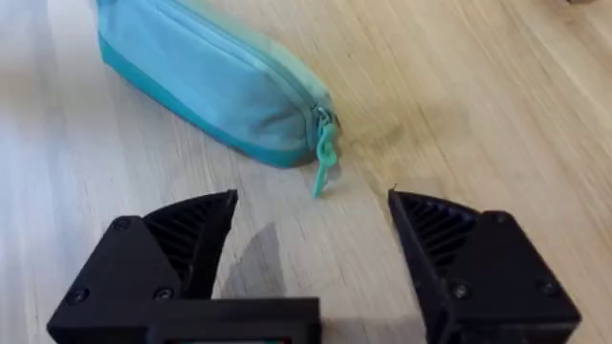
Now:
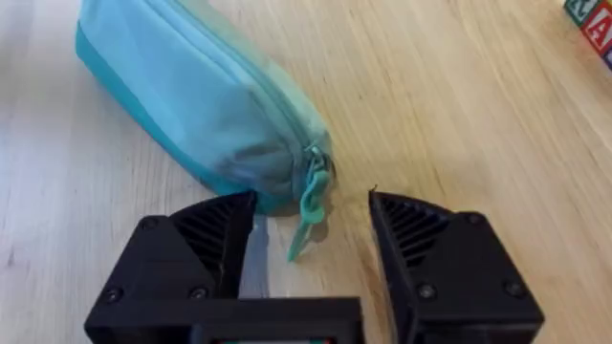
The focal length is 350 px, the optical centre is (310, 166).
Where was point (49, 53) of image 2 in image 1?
[74, 62]
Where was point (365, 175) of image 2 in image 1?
[363, 119]
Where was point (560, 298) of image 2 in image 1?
[523, 187]
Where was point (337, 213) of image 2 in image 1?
[346, 155]
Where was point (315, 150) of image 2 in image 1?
[320, 109]
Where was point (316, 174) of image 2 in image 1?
[324, 127]
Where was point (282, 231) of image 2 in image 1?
[305, 176]
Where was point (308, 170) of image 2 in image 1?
[318, 125]
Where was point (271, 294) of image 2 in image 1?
[306, 223]
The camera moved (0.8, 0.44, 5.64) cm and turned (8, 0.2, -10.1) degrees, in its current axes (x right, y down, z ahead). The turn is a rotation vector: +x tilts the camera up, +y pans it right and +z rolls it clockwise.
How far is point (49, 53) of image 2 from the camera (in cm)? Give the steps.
In image 1: (74, 62)
Lens distortion: small
With the camera's turn undone = (74, 62) rotated by (-8, -0.2, 10.1) degrees = (98, 75)
Parallax in x = 98 − 49 = 49 px
Pixels from centre = 98 − 310 = -212 px
Depth = (focal length × move right − pixels from centre × move ahead) ÷ parallax = (350 × 0.8 − (-212) × 5.64) ÷ 49 = (280 − (-1195.68)) ÷ 49 = 1475.68 ÷ 49 = 30.1 cm
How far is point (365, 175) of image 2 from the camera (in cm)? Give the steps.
In image 1: (363, 119)
Lens distortion: small
With the camera's turn undone = (363, 119) rotated by (-8, -0.2, 10.1) degrees = (364, 178)
Parallax in y = 178 − 175 = 3 px, too small to triangulate
Estimated depth ≈ 23.4 cm
